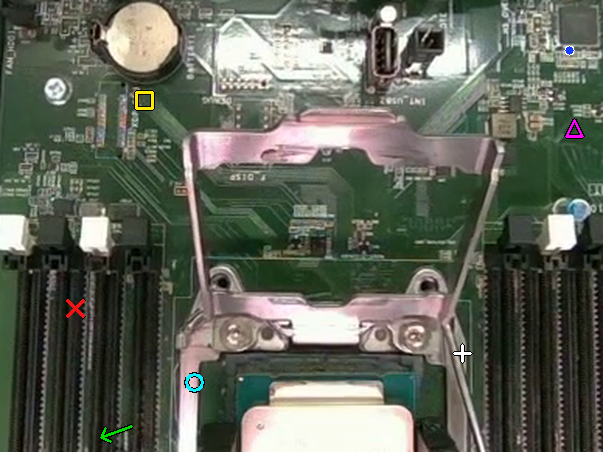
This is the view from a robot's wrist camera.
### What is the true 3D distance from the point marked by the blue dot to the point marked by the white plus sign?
9.0 centimeters.

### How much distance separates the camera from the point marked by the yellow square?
16.8 centimeters.

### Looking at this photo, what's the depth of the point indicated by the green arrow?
16.2 centimeters.

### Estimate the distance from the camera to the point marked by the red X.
16.2 centimeters.

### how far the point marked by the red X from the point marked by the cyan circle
3.7 centimeters.

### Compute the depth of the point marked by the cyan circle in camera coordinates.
16.3 centimeters.

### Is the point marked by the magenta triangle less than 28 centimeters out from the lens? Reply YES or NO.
YES.

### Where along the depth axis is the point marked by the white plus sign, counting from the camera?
16.6 centimeters.

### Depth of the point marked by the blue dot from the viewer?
17.3 centimeters.

